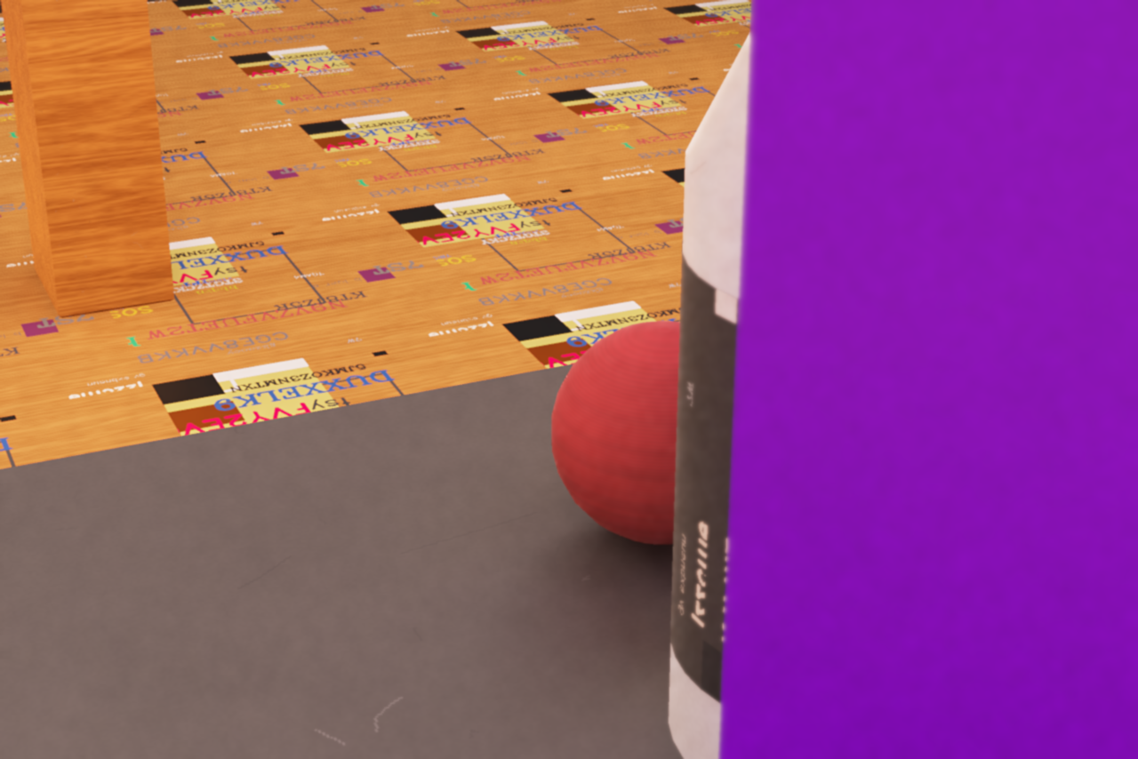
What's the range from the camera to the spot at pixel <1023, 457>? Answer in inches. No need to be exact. ~6 inches.
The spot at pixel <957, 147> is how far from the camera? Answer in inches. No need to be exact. ~6 inches.
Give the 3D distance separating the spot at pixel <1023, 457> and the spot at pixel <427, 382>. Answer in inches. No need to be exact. ~74 inches.
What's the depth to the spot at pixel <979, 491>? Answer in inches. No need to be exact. ~6 inches.
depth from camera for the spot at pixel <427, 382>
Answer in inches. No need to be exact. ~80 inches.
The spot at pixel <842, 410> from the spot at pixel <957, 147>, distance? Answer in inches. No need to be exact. ~1 inch.
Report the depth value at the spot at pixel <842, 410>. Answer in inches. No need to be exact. ~7 inches.
